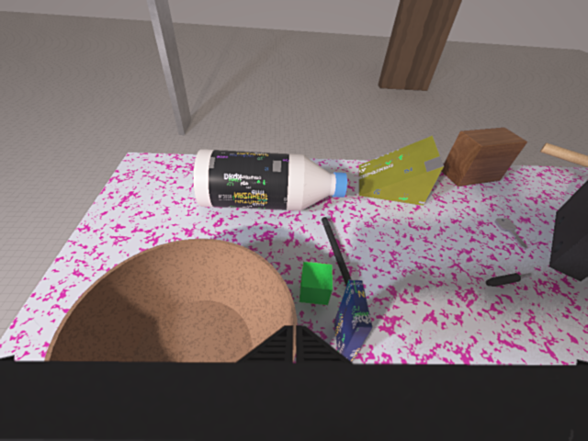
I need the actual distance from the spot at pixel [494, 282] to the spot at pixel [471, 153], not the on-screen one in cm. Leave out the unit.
18

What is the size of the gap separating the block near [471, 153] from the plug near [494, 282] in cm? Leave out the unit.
15

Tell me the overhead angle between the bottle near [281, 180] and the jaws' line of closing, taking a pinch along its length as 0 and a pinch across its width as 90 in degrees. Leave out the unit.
1

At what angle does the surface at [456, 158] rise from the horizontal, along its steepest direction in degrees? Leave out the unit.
90

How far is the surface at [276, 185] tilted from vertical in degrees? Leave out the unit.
31

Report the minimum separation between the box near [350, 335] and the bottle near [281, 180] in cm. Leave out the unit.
13

